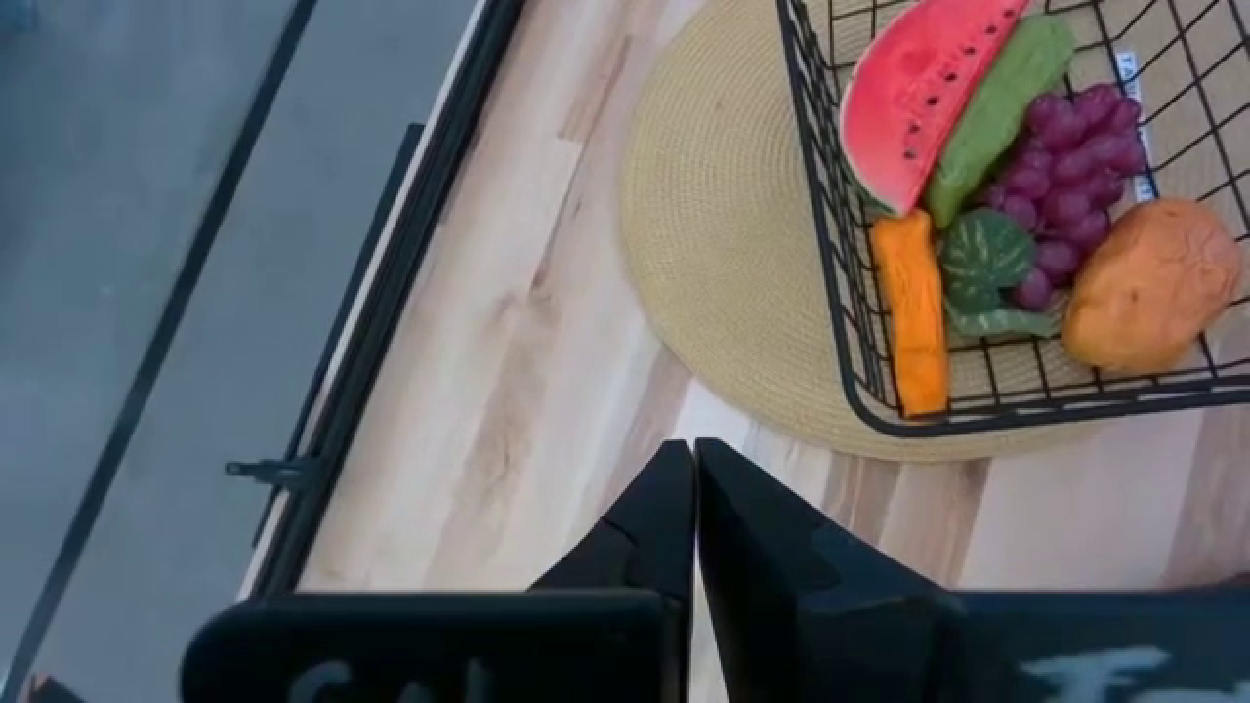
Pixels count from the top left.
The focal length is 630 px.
Compared to 0.06 metres, is the carrot wider?
1. No
2. Yes
1

Longest visible extent of the carrot?
1. 0.16 metres
2. 0.11 metres
3. 0.37 metres
4. 0.25 metres
2

What's the distance from my viewpoint to the bumpy green vegetable at (1036,57)?
1. 0.17 metres
2. 0.70 metres
3. 0.34 metres
3

